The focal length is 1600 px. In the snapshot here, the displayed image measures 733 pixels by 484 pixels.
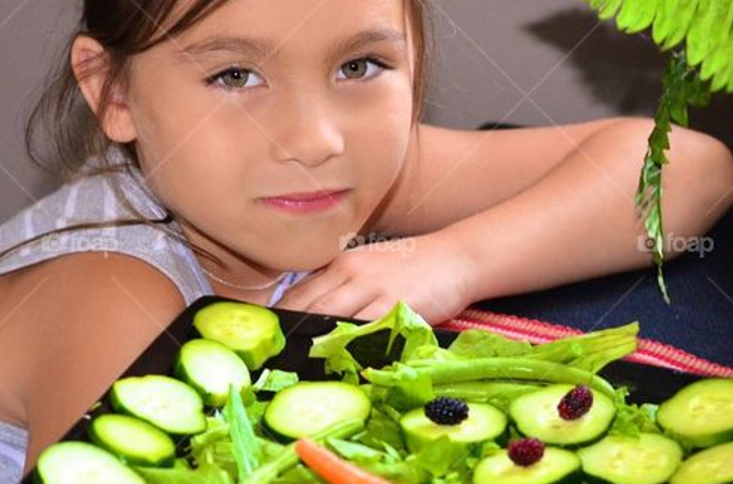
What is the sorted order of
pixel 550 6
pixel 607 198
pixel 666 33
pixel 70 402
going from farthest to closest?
pixel 550 6 → pixel 607 198 → pixel 70 402 → pixel 666 33

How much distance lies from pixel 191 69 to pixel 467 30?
2.04 ft

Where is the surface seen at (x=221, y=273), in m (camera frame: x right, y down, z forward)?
(-0.12, 0.03, 1.28)

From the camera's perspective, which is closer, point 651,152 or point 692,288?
point 651,152

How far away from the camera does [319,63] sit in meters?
1.06

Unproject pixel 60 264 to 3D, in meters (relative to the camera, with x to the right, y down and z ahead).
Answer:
(-0.21, 0.02, 1.12)

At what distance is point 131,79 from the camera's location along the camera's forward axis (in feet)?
3.77

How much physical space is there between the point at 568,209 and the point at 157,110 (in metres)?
0.32

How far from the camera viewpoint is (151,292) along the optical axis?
107cm

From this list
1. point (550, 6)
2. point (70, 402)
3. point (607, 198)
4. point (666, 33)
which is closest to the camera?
point (666, 33)

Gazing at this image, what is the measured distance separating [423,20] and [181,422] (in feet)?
1.94

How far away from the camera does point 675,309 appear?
1115mm

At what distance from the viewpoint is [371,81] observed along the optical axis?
1.12 m

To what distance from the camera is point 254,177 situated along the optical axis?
1091 millimetres

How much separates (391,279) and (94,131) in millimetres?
341

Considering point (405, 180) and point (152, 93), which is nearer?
point (152, 93)

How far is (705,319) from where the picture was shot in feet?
3.60

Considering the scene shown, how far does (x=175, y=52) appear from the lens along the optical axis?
43.0 inches

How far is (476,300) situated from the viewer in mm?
1145

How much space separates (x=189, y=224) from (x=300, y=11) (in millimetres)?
225

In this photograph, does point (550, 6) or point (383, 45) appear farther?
point (550, 6)

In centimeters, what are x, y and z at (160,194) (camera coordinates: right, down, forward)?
(-15, -3, 117)

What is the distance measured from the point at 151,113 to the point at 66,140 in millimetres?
261
